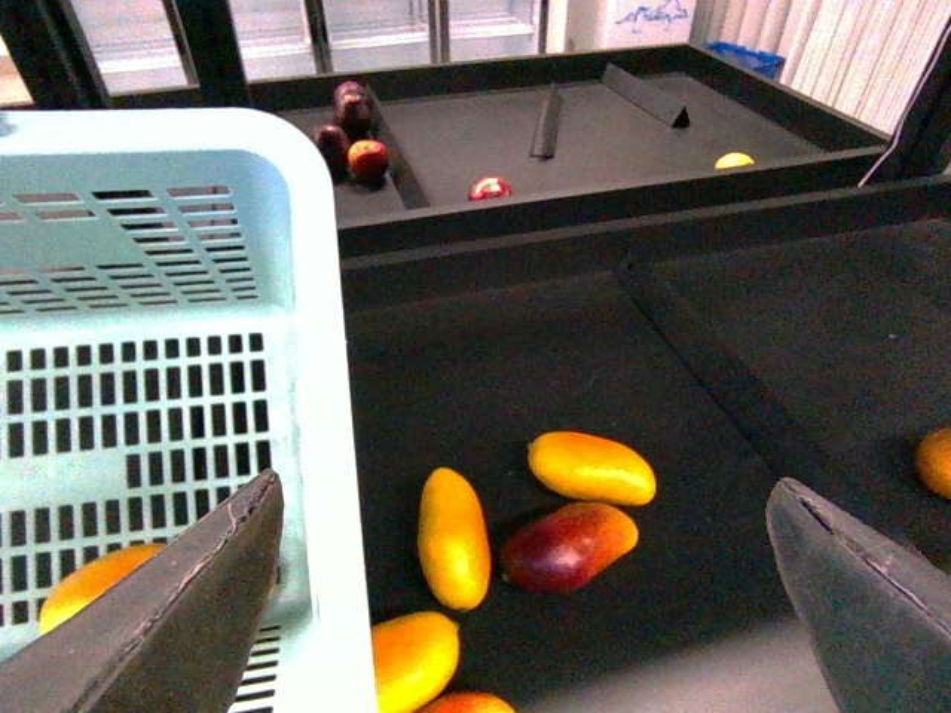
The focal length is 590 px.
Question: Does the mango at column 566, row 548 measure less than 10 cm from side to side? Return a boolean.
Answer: True

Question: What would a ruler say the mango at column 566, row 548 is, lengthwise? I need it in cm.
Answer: Best guess, 12.1 cm.

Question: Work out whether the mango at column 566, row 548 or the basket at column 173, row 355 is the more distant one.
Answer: The mango is more distant.

